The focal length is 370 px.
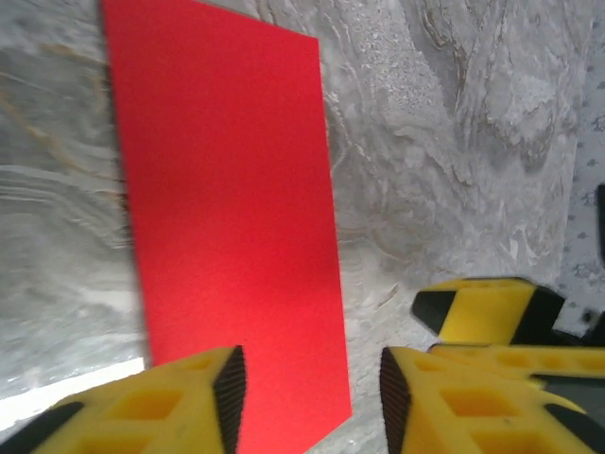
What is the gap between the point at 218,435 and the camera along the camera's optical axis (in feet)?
0.233

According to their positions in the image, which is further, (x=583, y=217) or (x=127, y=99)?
(x=583, y=217)

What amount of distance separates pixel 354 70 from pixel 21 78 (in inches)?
5.68

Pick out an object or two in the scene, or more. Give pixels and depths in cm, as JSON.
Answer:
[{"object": "paper", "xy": [228, 218], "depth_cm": 14.6}]

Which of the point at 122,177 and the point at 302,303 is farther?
the point at 302,303

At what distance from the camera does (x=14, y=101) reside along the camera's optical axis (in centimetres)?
10.1

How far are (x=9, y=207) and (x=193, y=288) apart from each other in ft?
0.201

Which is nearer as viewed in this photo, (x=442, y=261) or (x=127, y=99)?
(x=127, y=99)

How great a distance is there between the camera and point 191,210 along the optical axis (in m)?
0.137

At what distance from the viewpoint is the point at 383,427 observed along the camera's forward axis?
0.259 metres

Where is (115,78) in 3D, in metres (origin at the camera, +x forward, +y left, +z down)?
(0.117, 0.061, -0.047)

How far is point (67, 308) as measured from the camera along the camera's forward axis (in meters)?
0.116

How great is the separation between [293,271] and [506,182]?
0.938ft

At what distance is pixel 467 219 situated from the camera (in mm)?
313

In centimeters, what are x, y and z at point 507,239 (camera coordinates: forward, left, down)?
(38.6, -20.9, 1.3)

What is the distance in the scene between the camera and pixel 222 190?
14.4cm

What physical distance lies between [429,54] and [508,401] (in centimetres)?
23.2

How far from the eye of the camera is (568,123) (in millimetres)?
497
